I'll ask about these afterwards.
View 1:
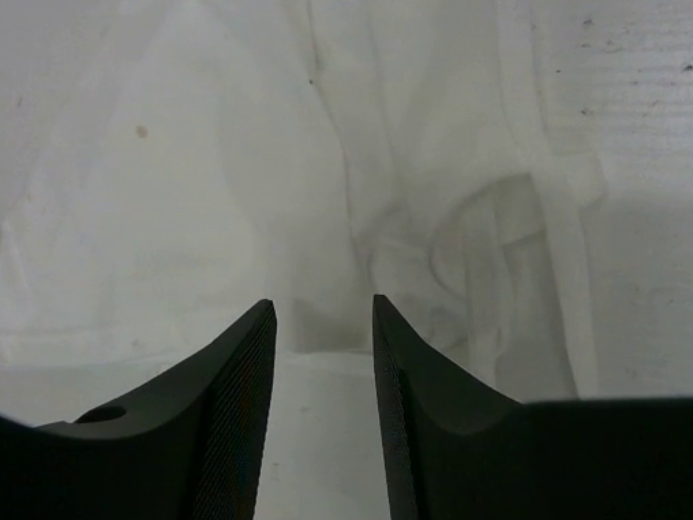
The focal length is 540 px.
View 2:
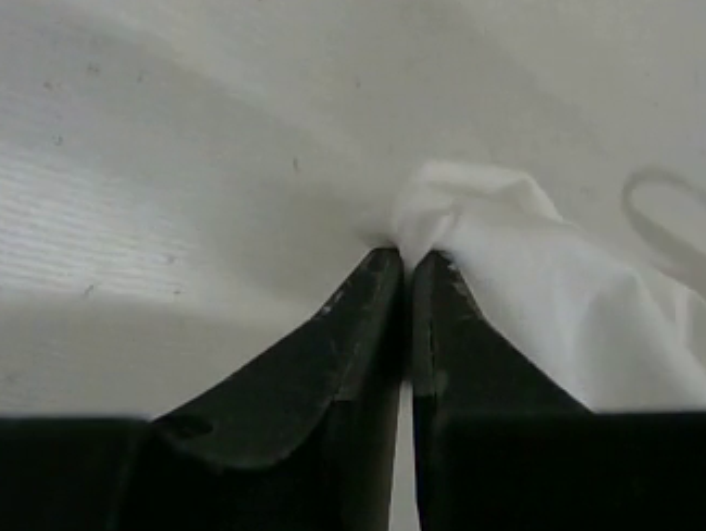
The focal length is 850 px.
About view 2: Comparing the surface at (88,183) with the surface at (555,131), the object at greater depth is the surface at (555,131).
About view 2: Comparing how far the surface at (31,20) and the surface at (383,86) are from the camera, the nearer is the surface at (31,20).
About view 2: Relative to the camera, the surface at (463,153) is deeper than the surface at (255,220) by 8.3 centimeters.
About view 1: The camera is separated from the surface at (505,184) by 15.5 centimeters.
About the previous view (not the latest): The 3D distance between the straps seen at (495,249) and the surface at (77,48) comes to 21.5 centimeters.
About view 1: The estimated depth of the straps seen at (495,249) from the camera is 15.9 centimeters.
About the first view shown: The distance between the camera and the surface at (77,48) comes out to 24.6 centimeters.
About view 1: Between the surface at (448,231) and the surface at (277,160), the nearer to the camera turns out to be the surface at (448,231).
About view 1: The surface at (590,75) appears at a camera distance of 14.0 centimeters.
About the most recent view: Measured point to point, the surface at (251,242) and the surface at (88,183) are 6.1 centimeters apart.
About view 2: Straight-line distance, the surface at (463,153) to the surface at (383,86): 5.6 centimeters.
